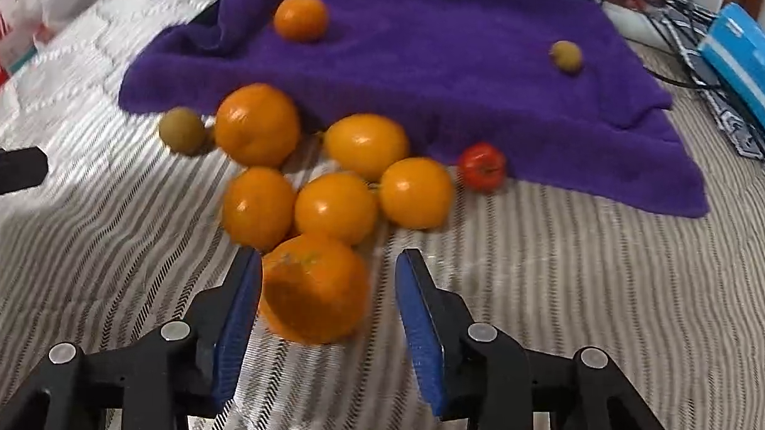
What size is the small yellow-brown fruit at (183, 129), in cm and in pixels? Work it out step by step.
Actual size ~ 2.5 cm
Edges: (167, 146), (199, 115)
Size in the image = sqrt((199 - 167)**2 + (146 - 115)**2) = 45 px
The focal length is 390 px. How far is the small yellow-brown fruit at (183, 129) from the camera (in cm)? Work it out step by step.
Distance = focal length * actual size / size in the image = 390 * 2.5 / 45 = 21.7 cm
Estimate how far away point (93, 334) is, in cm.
14.0
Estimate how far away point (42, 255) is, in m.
0.170
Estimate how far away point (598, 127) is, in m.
0.161
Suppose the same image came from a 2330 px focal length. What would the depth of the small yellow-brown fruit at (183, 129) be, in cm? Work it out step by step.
Distance = focal length * actual size / size in the image = 2330 * 2.5 / 45 = 129.4 cm
